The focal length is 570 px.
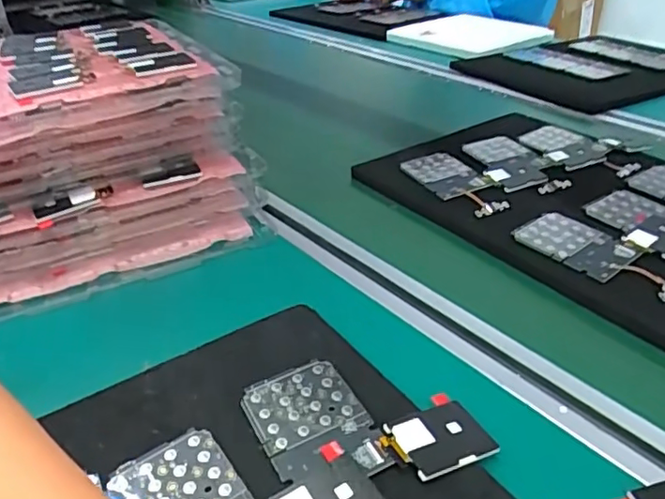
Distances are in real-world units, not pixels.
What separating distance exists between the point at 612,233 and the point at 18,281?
0.45 meters

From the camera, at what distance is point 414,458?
28.1 cm

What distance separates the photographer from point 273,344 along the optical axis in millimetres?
356

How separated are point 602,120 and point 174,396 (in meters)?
0.64

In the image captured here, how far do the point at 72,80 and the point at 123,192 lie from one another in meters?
0.09

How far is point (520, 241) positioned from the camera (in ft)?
1.51

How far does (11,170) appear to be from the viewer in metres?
0.39

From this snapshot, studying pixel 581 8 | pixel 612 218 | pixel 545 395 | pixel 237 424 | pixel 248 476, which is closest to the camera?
pixel 248 476

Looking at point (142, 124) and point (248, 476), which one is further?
point (142, 124)

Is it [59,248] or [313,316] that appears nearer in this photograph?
[313,316]

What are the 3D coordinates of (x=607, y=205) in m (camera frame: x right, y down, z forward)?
(0.232, -0.037, 0.500)

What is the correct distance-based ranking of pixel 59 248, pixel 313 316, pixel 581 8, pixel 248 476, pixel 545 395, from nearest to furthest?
pixel 248 476 → pixel 545 395 → pixel 313 316 → pixel 59 248 → pixel 581 8

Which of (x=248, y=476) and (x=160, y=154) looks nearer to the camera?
(x=248, y=476)

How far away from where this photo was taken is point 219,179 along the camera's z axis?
464 millimetres

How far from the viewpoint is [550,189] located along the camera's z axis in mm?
543

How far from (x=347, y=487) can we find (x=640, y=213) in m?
0.36

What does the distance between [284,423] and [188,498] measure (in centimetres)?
6.1

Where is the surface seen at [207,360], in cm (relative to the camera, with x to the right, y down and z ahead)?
(-7.7, 6.8, 34.9)

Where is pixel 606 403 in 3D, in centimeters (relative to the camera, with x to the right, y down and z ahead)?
(15.3, 8.6, 33.1)

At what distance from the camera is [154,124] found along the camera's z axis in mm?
433

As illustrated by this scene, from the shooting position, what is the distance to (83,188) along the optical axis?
0.42 metres

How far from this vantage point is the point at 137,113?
418 millimetres

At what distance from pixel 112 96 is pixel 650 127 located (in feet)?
2.01
